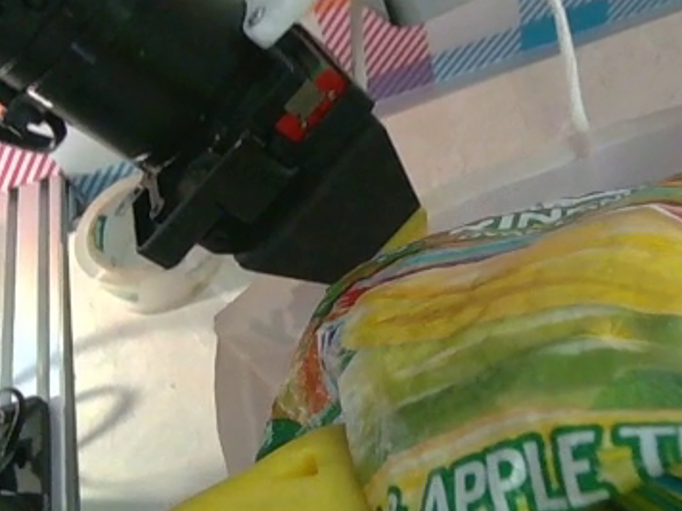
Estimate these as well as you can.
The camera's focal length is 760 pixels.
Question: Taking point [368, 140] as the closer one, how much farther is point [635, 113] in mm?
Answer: Roughly 362 mm

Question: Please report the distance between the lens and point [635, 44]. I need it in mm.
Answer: Roughly 608 mm

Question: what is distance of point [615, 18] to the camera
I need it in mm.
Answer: Roughly 690 mm

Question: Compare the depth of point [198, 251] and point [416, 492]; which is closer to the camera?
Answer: Point [416, 492]

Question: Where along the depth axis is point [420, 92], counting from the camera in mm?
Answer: Roughly 682 mm

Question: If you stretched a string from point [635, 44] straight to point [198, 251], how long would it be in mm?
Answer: Roughly 395 mm

